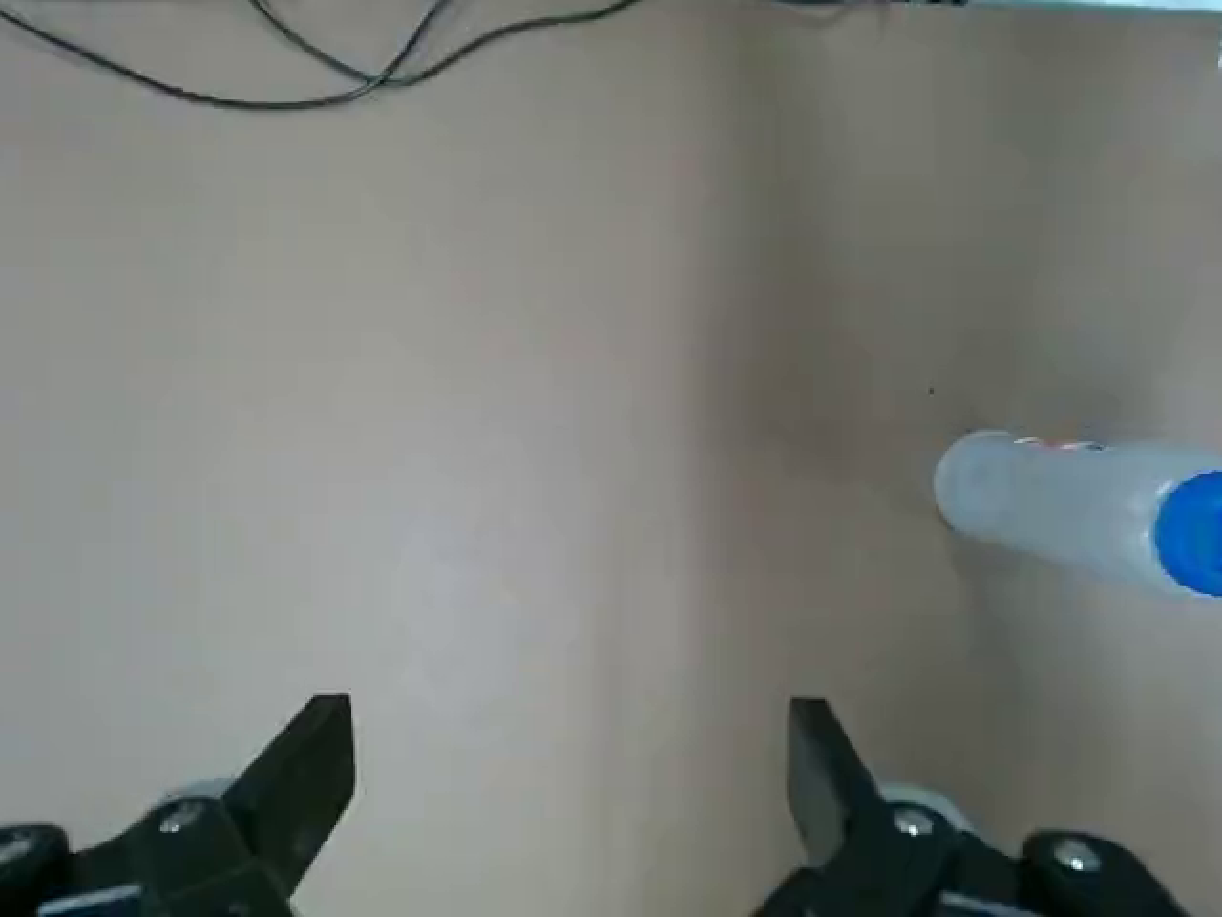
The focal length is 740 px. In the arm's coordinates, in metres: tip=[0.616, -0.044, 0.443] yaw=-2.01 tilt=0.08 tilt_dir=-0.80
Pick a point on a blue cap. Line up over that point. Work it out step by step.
Blue cap: pixel (1190, 516)
Where the gripper would land: (598, 501)
Gap right in the picture ≈ 0.302 m
Gap up in the picture ≈ 0.013 m (measured parallel to the ground, though from here the point appears below the landing spot)
Picture right, in the arm's axes = (cos(yaw), sin(yaw)) = (cos(-2.01), sin(-2.01)) = (-0.425, -0.905)
Picture up, in the arm's axes = (-sin(yaw), cos(yaw)) = (0.905, -0.425)
Move = gap right · picture right + gap up · picture up = 0.302 · (-0.425, -0.905) + 0.013 · (0.905, -0.425) = (-0.117, -0.279) m
New position = tip + move = (0.616, -0.044) + (-0.117, -0.279) = (0.499, -0.323) m
Distance to move = √((-0.117)² + (-0.279)²) = 0.303 m
Lined up before the move (within 0.02 m)? 0.303 ≥ 0.02, so no
